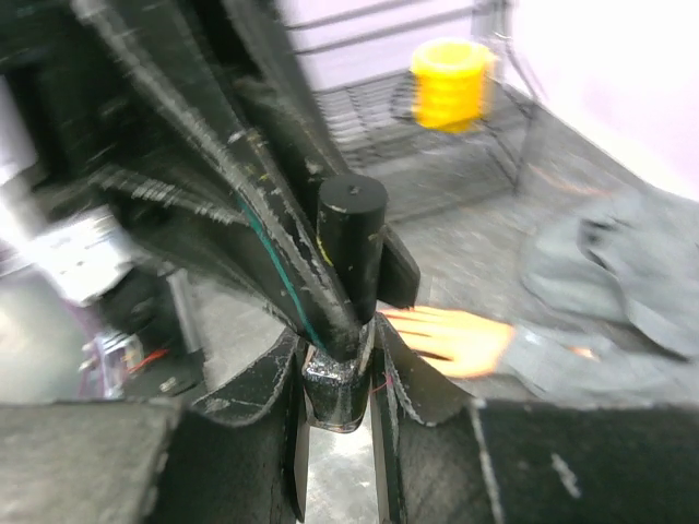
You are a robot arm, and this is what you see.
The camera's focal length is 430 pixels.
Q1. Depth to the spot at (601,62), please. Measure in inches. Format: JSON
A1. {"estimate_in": 27.2}

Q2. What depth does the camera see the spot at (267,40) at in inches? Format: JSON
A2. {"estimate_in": 3.8}

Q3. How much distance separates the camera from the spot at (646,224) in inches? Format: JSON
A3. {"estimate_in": 20.8}

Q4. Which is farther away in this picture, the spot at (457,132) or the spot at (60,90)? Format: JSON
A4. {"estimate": "spot at (457,132)"}

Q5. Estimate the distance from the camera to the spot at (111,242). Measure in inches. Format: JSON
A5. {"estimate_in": 18.5}

